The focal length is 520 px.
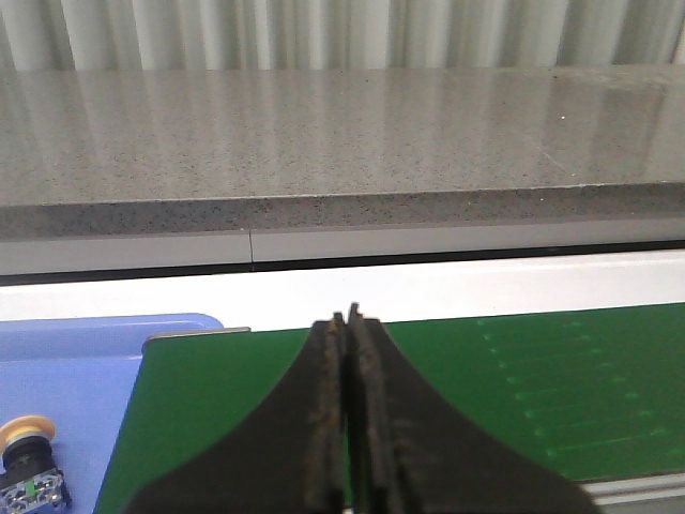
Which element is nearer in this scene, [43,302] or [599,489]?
[599,489]

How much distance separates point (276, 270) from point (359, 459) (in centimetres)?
52.9

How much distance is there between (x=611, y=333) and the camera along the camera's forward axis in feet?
1.339

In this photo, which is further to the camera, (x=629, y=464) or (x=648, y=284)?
(x=648, y=284)

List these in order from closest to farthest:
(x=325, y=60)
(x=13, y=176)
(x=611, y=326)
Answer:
1. (x=611, y=326)
2. (x=13, y=176)
3. (x=325, y=60)

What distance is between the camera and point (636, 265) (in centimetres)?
61.2

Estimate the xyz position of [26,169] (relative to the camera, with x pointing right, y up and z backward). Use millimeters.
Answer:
(-371, 74, -619)

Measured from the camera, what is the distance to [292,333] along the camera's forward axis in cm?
40.6

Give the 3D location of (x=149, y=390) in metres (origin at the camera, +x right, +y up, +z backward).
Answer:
(-0.132, -0.106, -0.358)

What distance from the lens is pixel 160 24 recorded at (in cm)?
101.1

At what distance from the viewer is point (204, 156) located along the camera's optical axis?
0.656 meters

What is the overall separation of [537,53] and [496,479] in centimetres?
118.2

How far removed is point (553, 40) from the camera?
108.2cm

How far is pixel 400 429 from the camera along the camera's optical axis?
0.239ft

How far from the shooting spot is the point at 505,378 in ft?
1.210

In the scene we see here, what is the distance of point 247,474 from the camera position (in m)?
0.061

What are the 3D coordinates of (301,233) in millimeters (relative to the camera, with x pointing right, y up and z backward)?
(-48, -1, -598)

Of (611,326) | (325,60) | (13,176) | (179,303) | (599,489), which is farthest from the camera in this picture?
(325,60)

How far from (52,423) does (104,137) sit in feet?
1.448

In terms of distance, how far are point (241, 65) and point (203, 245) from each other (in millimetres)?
599

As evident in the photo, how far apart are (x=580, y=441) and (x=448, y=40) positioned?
921mm

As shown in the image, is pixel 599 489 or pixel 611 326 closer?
pixel 599 489

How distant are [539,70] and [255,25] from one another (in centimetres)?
57.7
